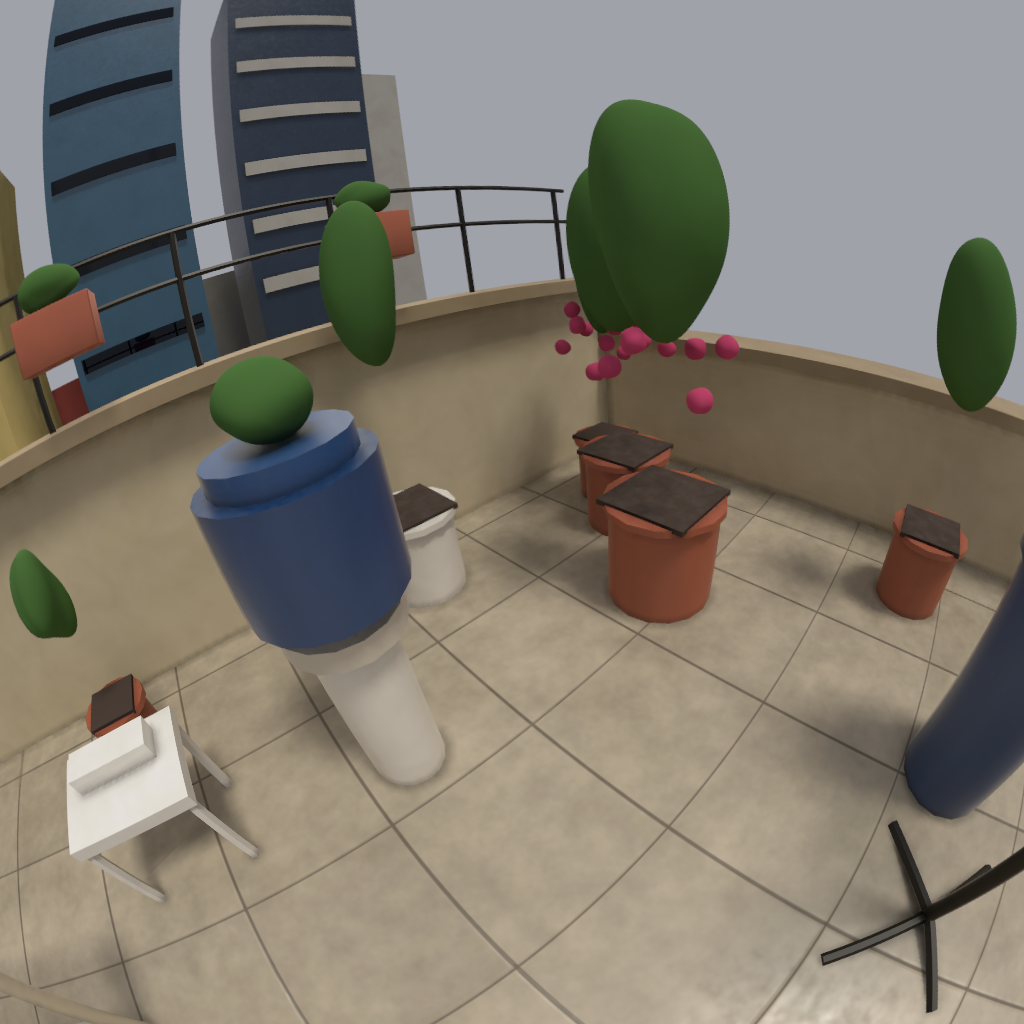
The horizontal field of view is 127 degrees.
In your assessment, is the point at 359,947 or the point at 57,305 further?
the point at 57,305

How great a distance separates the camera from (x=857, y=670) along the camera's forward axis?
1405mm

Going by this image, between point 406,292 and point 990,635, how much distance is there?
641.3cm

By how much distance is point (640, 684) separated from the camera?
159.8 centimetres

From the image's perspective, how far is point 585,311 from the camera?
7.673 feet

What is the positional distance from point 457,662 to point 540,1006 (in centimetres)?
132.9

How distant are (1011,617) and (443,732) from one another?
180.7 centimetres

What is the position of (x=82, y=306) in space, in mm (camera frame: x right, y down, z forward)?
(-1530, -732, 1022)

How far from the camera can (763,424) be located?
2519mm

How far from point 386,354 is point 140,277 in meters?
3.67

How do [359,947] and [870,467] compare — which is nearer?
[359,947]

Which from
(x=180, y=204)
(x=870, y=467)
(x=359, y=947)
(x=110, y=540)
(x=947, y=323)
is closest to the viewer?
(x=359, y=947)

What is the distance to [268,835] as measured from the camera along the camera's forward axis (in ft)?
3.73

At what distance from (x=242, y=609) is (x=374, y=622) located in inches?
11.74

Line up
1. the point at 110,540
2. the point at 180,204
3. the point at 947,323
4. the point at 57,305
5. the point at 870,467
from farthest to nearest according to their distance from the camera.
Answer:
the point at 180,204 > the point at 870,467 > the point at 110,540 > the point at 947,323 > the point at 57,305

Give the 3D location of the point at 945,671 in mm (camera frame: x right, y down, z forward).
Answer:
(1805, 664, 1240)

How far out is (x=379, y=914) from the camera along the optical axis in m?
0.93

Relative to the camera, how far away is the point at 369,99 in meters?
4.08

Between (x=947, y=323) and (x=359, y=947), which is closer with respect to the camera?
(x=359, y=947)

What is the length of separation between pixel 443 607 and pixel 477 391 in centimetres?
126.1

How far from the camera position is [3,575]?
3.730 ft

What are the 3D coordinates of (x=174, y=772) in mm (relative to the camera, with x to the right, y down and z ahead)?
(-952, 735, 914)

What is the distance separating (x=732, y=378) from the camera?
2.56 metres
